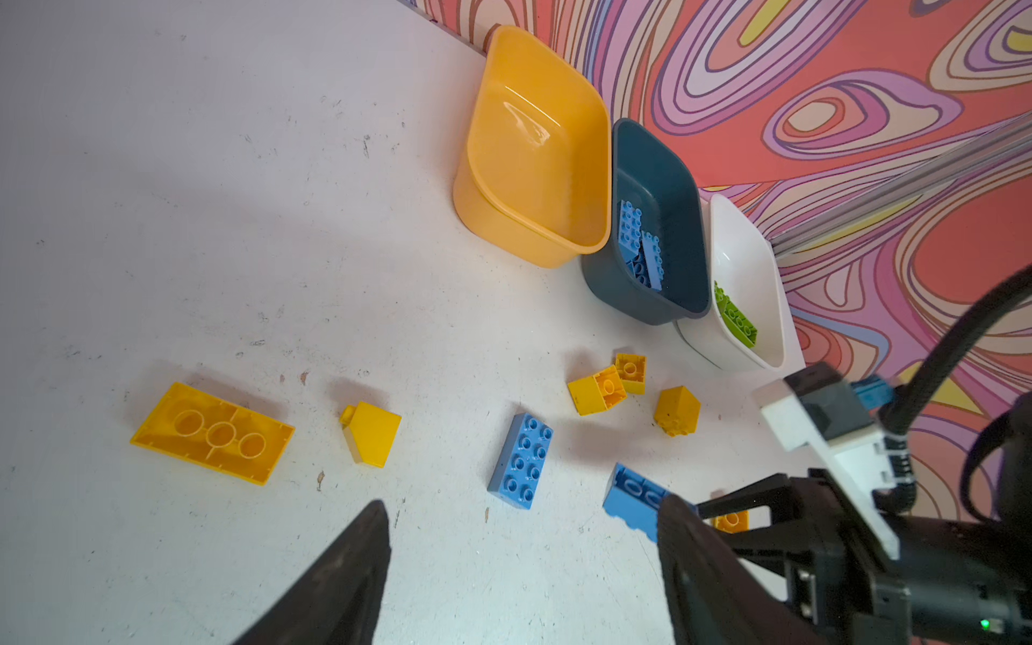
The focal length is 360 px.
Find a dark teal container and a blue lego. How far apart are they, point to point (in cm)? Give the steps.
Dark teal container: pixel (653, 182), depth ≈ 54.1 cm
Blue lego: pixel (524, 451), depth ≈ 29.4 cm
Difference in the image plane ≈ 35.1 cm
Depth difference = 54.1 - 29.4 = 24.7 cm
Total distance = √(difference in the image plane² + depth difference²) = √(35.1² + 24.7²) = 42.9 cm
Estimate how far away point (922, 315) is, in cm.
61.1
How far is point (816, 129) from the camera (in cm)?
58.8
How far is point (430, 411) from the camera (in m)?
0.284
